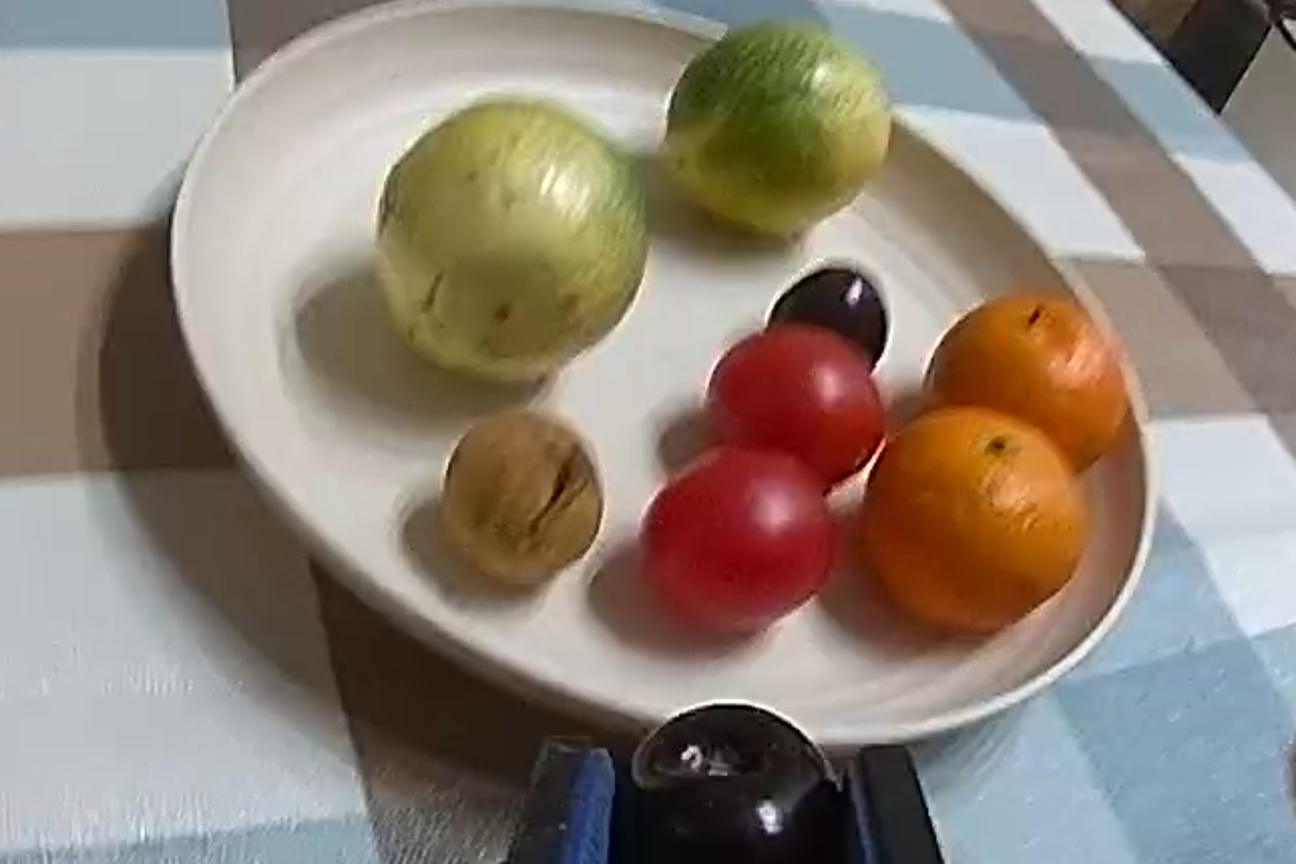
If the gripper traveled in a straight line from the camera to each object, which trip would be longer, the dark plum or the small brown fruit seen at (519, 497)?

the small brown fruit

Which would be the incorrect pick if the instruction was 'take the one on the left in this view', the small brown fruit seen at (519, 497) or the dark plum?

the dark plum

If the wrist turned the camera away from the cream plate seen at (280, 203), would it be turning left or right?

right

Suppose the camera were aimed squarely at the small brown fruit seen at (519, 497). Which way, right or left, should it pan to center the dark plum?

right

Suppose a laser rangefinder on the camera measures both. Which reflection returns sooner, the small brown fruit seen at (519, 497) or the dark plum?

the dark plum

